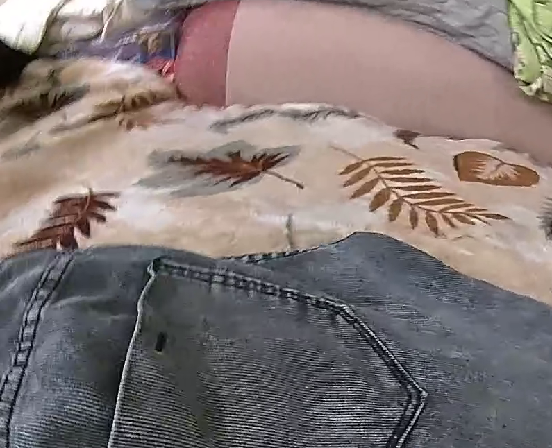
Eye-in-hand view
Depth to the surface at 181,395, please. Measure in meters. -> I'd say 0.142 m.
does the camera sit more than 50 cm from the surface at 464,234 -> No.
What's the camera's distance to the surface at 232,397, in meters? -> That's 0.151 m.
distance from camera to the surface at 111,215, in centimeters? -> 30.4 cm from the camera.
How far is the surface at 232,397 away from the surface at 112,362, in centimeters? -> I'd say 4.8 cm.
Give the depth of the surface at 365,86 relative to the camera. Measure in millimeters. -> Maybe 600 mm.
